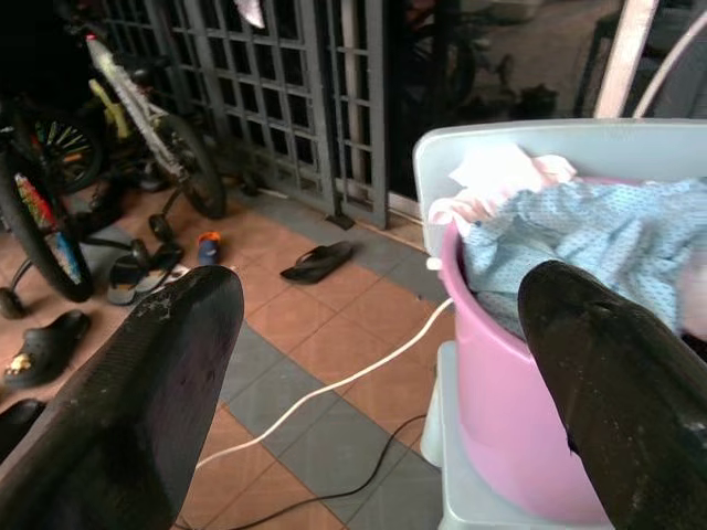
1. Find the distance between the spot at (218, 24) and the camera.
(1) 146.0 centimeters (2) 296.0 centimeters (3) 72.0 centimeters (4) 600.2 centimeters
(1)
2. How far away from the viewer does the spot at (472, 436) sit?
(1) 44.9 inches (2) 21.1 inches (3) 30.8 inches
(2)
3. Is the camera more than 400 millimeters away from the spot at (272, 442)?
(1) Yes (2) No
(1)
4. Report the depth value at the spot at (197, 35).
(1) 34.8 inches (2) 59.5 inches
(2)
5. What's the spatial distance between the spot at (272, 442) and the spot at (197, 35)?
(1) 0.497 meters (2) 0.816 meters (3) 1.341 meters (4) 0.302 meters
(3)
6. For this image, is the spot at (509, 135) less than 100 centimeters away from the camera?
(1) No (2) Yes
(2)
